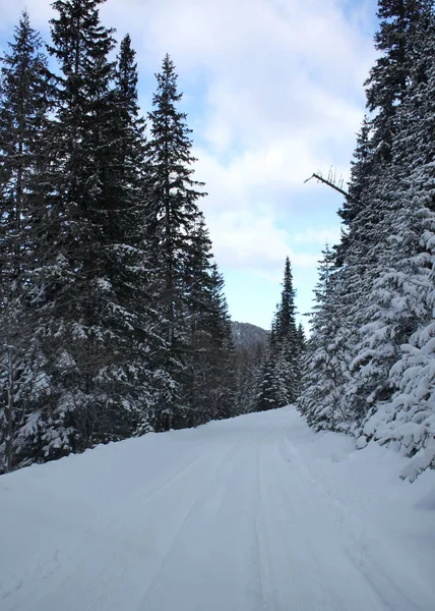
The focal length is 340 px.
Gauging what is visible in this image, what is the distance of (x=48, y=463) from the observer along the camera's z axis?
6.84 m

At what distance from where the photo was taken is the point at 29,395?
25.4 ft

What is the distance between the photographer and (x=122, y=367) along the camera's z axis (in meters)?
11.9

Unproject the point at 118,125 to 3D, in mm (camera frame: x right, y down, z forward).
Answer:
(-3721, -6736, 12922)

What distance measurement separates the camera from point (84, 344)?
1026cm

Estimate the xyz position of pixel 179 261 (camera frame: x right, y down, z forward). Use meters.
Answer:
(-1.92, -2.22, 17.31)

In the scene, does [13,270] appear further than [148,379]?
No

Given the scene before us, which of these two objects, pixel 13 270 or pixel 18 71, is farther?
pixel 18 71

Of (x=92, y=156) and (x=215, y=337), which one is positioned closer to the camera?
(x=92, y=156)

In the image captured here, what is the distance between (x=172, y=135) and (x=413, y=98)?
10894 mm

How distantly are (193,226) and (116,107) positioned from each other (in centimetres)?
667

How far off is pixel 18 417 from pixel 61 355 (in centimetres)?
292

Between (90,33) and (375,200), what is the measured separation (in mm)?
13077

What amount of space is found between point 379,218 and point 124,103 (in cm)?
1208

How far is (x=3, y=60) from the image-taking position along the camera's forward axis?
11875 millimetres

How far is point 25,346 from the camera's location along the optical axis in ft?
25.3

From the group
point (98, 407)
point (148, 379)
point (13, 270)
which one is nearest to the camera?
point (13, 270)

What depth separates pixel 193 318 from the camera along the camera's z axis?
19.8m

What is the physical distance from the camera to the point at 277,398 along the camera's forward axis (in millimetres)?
45688

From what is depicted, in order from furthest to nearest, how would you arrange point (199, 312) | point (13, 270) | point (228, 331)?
point (228, 331) → point (199, 312) → point (13, 270)

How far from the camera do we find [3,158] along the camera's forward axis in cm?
905

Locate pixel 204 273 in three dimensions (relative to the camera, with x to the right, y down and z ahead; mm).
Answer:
(-745, -1877, 20172)

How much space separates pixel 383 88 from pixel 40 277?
17431mm
